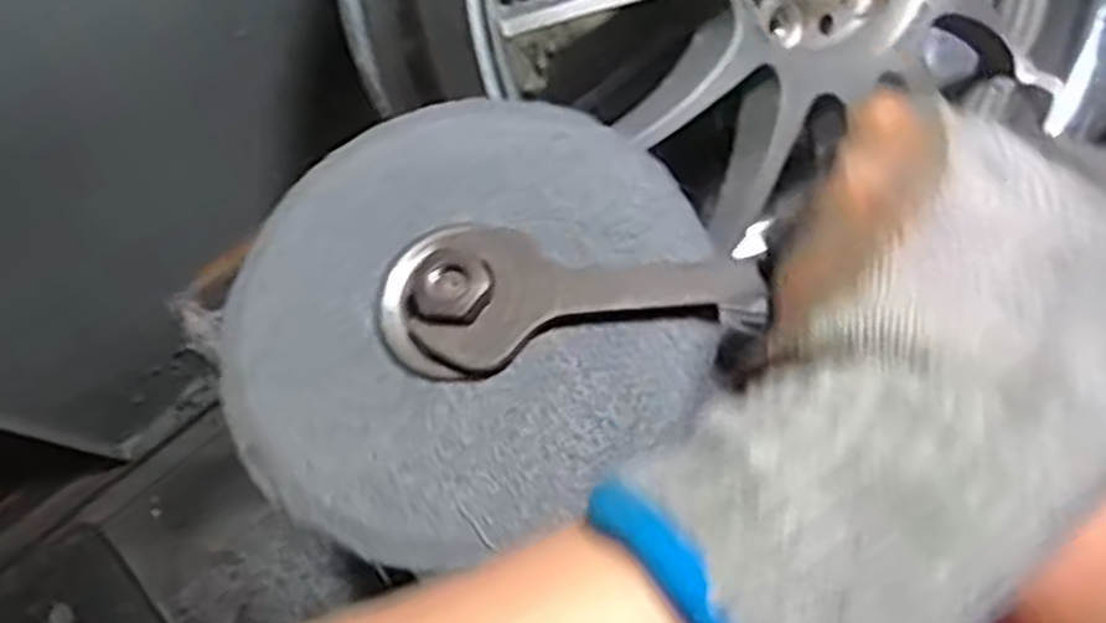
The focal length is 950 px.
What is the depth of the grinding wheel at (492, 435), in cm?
28.2
